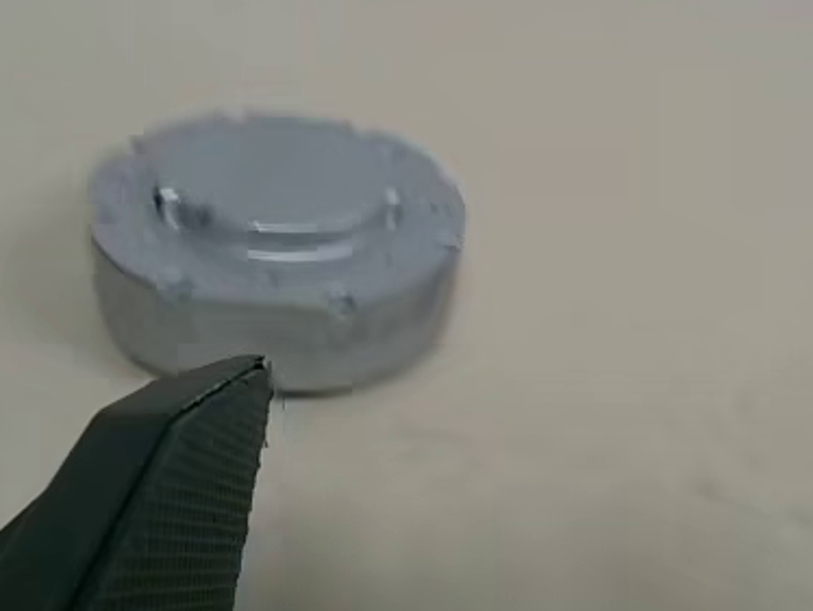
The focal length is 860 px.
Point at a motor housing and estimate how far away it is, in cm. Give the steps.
Pixel: (272, 322)
Opposite edges: (92, 253), (461, 253)
Apparent span = 461 − 92 = 369 px
Actual span ≈ 7.2 cm
Distance = focal length × actual span / apparent span = 860 × 7.2 / 369 = 16.8 cm
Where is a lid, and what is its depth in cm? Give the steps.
Pixel: (277, 198)
Opposite edges: (92, 254), (461, 254)
Apparent span = 461 − 92 = 369 px
Actual span ≈ 7.2 cm
Distance = focal length × actual span / apparent span = 860 × 7.2 / 369 = 16.8 cm
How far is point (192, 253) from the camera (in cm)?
16.3
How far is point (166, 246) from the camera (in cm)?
16.4
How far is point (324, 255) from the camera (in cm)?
17.0
